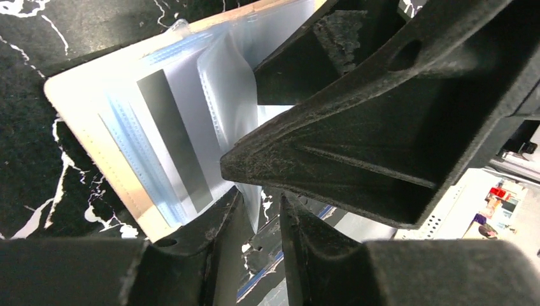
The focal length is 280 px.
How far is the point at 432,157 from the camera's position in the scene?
89 mm

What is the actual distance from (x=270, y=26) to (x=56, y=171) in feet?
0.413

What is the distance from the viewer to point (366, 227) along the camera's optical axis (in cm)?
52.0

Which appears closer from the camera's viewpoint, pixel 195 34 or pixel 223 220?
pixel 223 220

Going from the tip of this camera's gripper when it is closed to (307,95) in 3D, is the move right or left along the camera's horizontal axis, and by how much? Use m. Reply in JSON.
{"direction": "right", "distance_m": 0.026}

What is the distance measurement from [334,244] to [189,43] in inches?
4.05

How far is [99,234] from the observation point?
0.141 m

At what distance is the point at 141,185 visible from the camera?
0.454 ft

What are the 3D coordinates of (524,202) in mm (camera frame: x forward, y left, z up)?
(2558, -2439, -439)

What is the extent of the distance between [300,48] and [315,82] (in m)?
0.021

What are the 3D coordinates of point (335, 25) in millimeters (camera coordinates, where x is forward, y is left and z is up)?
(129, -33, 61)

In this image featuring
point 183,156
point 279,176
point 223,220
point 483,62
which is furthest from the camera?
point 183,156

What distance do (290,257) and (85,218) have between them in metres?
0.105

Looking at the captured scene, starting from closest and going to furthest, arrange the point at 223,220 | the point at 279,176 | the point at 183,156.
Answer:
the point at 223,220
the point at 279,176
the point at 183,156

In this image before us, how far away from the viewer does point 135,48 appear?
112 mm

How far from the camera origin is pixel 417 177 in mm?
89

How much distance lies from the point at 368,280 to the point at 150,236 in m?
0.150

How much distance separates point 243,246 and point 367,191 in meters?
0.169

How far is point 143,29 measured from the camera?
0.114m

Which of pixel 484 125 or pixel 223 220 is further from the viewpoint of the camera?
pixel 223 220

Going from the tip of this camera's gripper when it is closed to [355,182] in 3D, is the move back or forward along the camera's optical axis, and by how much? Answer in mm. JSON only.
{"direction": "back", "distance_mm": 41}

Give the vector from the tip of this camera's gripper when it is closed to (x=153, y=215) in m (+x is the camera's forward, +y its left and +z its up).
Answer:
(0.002, 0.059, -0.015)

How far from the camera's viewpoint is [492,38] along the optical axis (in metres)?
0.064

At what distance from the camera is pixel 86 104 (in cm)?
10.8

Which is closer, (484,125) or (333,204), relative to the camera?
(484,125)

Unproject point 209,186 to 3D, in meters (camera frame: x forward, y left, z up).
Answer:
(0.166, 0.033, -0.018)

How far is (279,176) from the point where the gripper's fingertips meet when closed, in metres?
0.040
